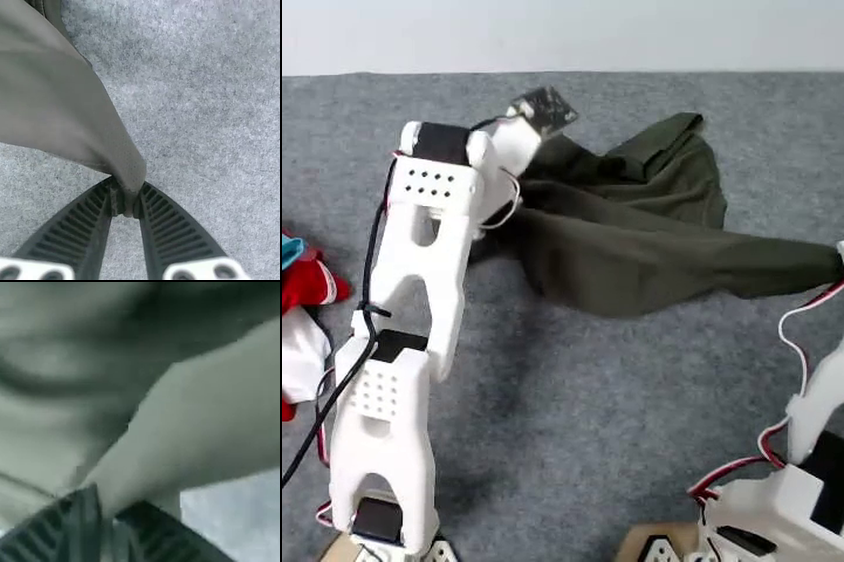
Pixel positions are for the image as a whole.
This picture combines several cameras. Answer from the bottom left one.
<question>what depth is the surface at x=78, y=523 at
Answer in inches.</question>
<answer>About 4.7 in.</answer>
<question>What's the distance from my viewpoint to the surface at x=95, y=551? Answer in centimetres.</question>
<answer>Estimated at 12.3 cm.</answer>
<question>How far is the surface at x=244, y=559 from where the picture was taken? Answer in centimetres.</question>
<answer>About 20.2 cm.</answer>
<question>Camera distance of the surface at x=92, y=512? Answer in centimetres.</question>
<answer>That's 12.4 cm.</answer>
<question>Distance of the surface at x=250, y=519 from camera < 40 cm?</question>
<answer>Yep.</answer>
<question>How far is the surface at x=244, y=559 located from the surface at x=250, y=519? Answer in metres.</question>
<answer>~0.015 m</answer>
